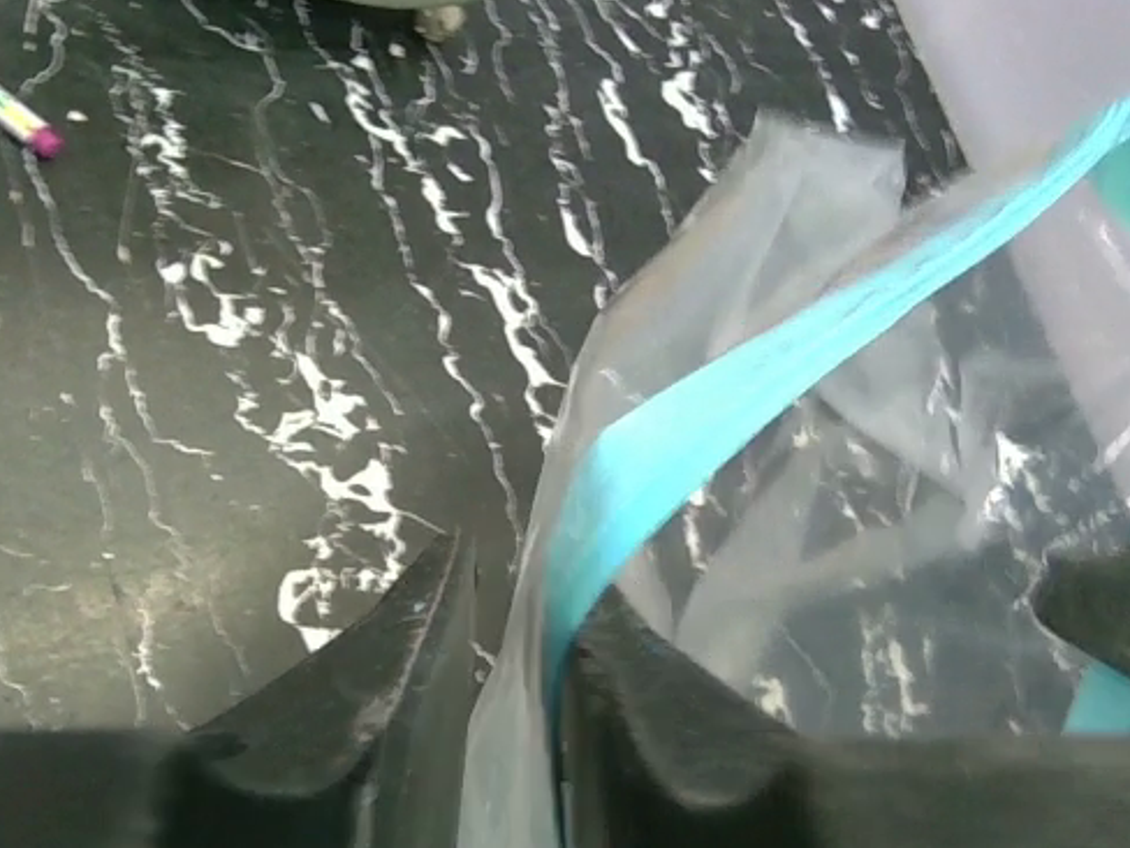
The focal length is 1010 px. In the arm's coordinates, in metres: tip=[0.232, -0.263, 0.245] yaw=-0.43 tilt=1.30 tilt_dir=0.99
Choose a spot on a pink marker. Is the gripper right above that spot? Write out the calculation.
Pink marker: at (19, 121)
Spot straight below the gripper: (201, 727)
Offset right in the image ≈ -0.095 m
Offset up in the image ≈ 0.212 m
Image right, in the arm's axes = (cos(yaw), sin(yaw)) = (cos(-0.43), sin(-0.43)) = (0.909, -0.417)
Image up, in the arm's axes = (-sin(yaw), cos(yaw)) = (0.417, 0.909)
Move = offset right × image right + offset up × image up = -0.095 × (0.909, -0.417) + 0.212 × (0.417, 0.909) = (0.002, 0.232) m
Target = tip + move = (0.232, -0.263) + (0.002, 0.232) = (0.234, -0.031) m
Length of the move = √(0.002² + 0.232²) = 0.232 m
Lined up (within 0.02 m)? 0.232 ≥ 0.02, so no
